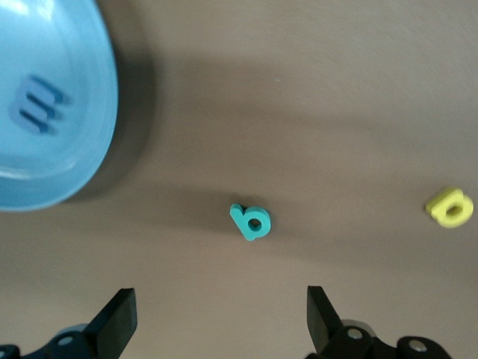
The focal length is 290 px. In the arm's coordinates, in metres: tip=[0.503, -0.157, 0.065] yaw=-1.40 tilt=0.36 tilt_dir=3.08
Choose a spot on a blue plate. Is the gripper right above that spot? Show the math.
Blue plate: pixel (89, 143)
Going straight down, the gripper lands at: (234, 227)
Gap right in the image ≈ -0.101 m
Gap up in the image ≈ 0.067 m
Image right, in the arm's axes = (cos(yaw), sin(yaw)) = (cos(-1.40), sin(-1.40)) = (0.170, -0.985)
Image up, in the arm's axes = (-sin(yaw), cos(yaw)) = (0.985, 0.170)
Move = gap right · image right + gap up · image up = -0.101 · (0.170, -0.985) + 0.067 · (0.985, 0.170) = (0.049, 0.111) m
Goal = tip + move = (0.503, -0.157) + (0.049, 0.111) = (0.552, -0.046) m
Length of the move = √(0.049² + 0.111²) = 0.121 m
Lined up (within 0.02 m)? 0.121 ≥ 0.02, so no
